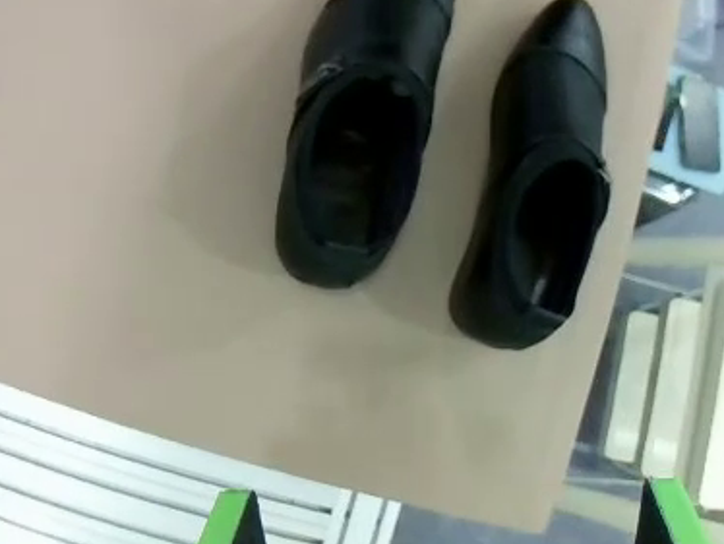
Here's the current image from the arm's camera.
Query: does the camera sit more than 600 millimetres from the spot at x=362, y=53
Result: no
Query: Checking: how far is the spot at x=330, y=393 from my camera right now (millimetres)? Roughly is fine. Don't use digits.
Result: four hundred seventy-two millimetres
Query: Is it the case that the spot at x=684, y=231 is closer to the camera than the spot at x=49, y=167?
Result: no
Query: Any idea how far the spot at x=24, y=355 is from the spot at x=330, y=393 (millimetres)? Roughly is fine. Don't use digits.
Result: two hundred nine millimetres
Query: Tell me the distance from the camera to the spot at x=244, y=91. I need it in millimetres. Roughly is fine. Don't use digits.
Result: four hundred sixty-eight millimetres
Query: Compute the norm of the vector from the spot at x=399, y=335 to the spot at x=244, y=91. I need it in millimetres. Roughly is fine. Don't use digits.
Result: one hundred ninety-nine millimetres
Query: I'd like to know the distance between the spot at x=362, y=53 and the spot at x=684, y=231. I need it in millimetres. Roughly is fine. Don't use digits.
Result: one thousand four hundred twenty-four millimetres
